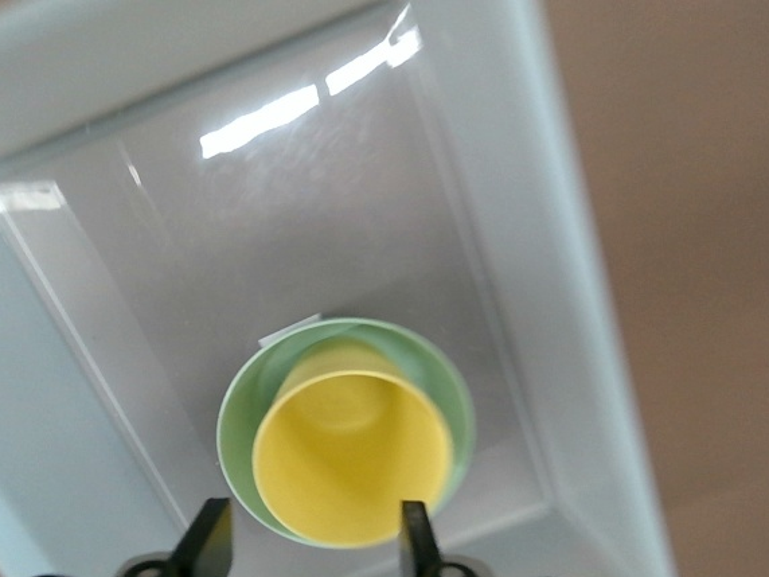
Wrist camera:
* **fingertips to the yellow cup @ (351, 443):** 9.5 cm.
